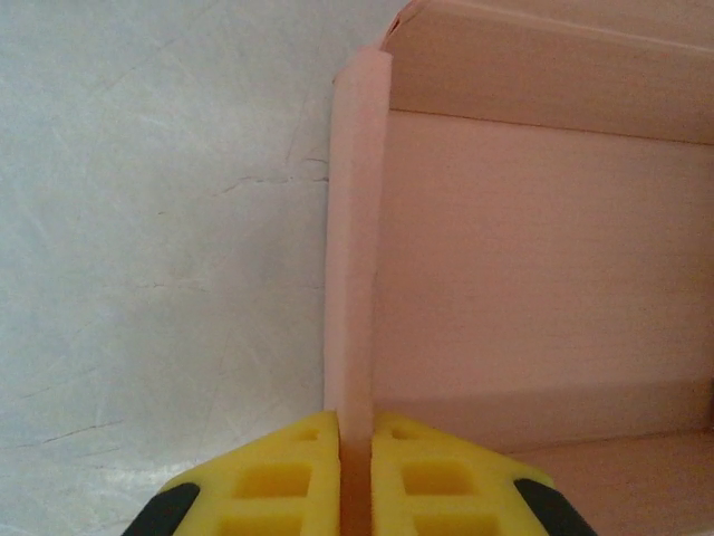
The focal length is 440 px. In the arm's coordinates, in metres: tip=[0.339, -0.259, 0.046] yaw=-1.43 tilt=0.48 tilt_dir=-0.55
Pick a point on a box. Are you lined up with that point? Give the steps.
Box: pixel (519, 287)
Where the gripper would land: (323, 392)
Error right in the picture ≈ 0.056 m
Error up in the picture ≈ 0.026 m
Picture right, in the arm's axes = (cos(yaw), sin(yaw)) = (cos(-1.43), sin(-1.43)) = (0.140, -0.990)
Picture up, in the arm's axes = (-sin(yaw), cos(yaw)) = (0.990, 0.140)
Move = error right × picture right + error up × picture up = 0.056 × (0.140, -0.990) + 0.026 × (0.990, 0.140) = (0.034, -0.052) m
Goal = tip + move = (0.339, -0.259) + (0.034, -0.052) = (0.373, -0.311) m
Length of the move = √(0.034² + (-0.052)²) = 0.062 m
Lined up (within 0.02 m)? 0.062 ≥ 0.02, so no
